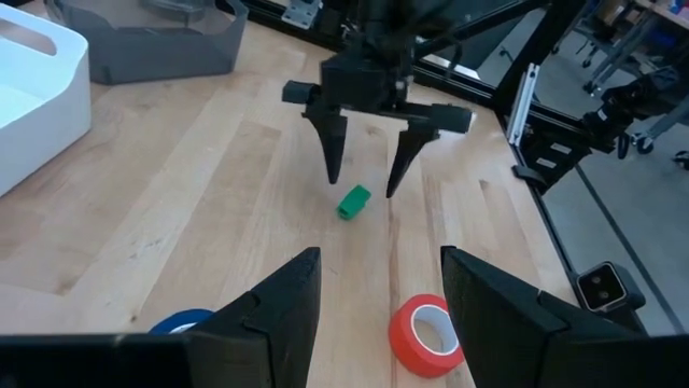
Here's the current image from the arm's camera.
Input: How far to the side of the end effector does the grey bin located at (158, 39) lie (cm)? Answer in JSON. Count right as positive.
Output: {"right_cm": -22}
Input: which way in the cam pic up or down so the jaws face the grey bin
Answer in JSON.
Output: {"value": "up"}
Input: How far ahead of your fingertips is the grey bin, counting only the way the gripper faces (cm)? Answer in JSON.
Output: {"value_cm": 31}
